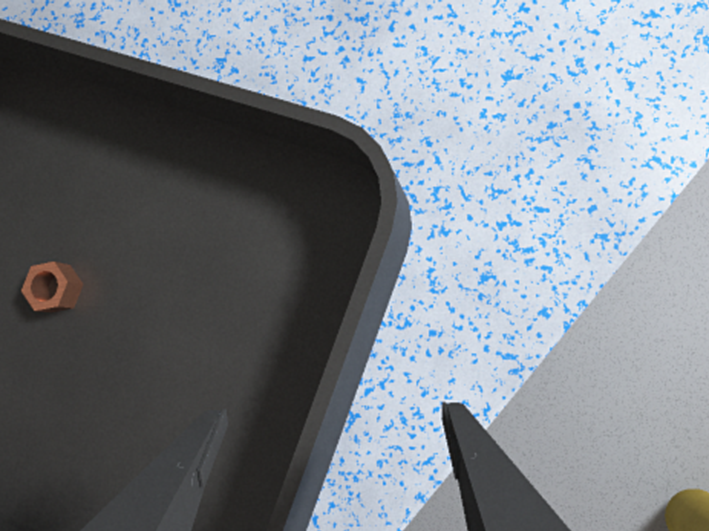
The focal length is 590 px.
Input: How far left or right of the fingertips is the nut in inches?
Output: left: 5.2 inches
Input: Does the extended centerline of the gripper come within 2 inches of the tray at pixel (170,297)? Write 1 for yes and 0 for no.
Output: 0
Input: Tell me the up/down offset of pixel (193,117) relative to the end effector's line of sight in the wrist image. In inches, please.
Output: up: 2.4 inches
Input: How far must the end effector travel sideways and vertically to aim directly at pixel (674,92) in inches?
Output: right: 4.9 inches, up: 2.8 inches
Input: The distance from the gripper fingertips to pixel (261,188) is what in inches?
Output: 5.0 inches
